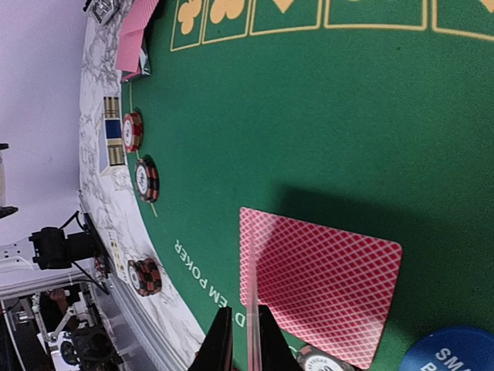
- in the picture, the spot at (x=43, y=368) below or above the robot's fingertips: Below
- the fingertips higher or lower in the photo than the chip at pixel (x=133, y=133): Lower
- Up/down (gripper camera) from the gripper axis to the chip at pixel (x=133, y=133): Up
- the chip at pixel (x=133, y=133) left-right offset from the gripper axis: Left 4 in
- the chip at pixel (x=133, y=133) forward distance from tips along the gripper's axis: 7 in
